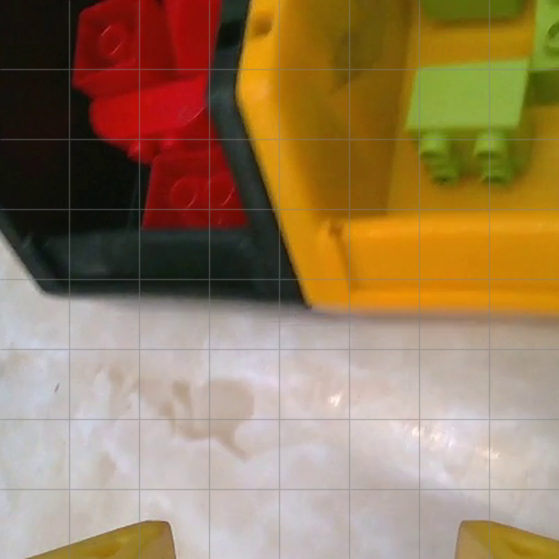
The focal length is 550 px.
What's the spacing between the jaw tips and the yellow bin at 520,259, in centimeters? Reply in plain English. I'd put it at 8.4 cm.
